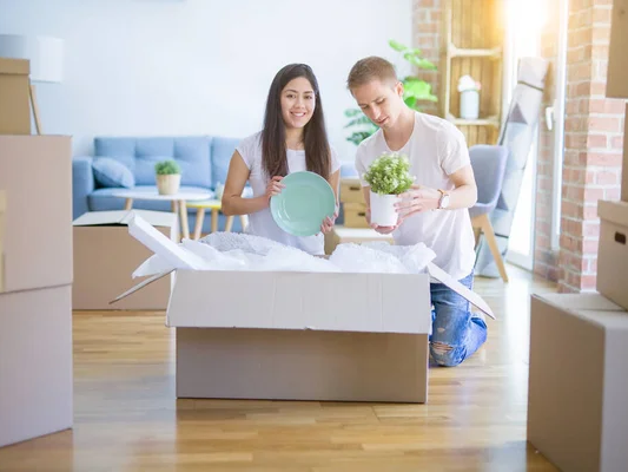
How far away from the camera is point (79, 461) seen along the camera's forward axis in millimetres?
2343

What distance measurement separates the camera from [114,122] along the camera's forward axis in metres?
7.87

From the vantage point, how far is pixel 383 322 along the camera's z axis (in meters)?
2.60

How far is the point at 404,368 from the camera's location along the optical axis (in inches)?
113

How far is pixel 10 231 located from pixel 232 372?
2.76ft

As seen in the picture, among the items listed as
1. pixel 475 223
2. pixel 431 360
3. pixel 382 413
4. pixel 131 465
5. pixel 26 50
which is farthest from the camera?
pixel 26 50

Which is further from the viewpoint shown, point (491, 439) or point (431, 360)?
point (431, 360)

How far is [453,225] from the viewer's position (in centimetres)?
329

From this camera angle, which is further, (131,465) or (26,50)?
(26,50)

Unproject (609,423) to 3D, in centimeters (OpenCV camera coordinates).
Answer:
(66, 42, 206)

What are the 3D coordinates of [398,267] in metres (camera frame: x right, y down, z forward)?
(0.26, 0.10, 2.86)

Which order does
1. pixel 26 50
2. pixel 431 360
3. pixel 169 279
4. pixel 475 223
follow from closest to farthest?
pixel 431 360 < pixel 169 279 < pixel 475 223 < pixel 26 50

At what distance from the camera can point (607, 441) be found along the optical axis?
206cm

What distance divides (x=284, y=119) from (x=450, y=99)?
4119mm

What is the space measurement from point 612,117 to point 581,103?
187 millimetres

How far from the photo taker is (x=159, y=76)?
7.90 meters

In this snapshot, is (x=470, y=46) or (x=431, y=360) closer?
(x=431, y=360)

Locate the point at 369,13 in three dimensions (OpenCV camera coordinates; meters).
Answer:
(0.48, -1.93, 8.01)

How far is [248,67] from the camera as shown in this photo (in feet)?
26.2

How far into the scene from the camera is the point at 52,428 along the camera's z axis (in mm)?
2547

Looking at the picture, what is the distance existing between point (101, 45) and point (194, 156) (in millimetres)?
1261

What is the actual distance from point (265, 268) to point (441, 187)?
2.62ft

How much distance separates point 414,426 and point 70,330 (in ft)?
3.32
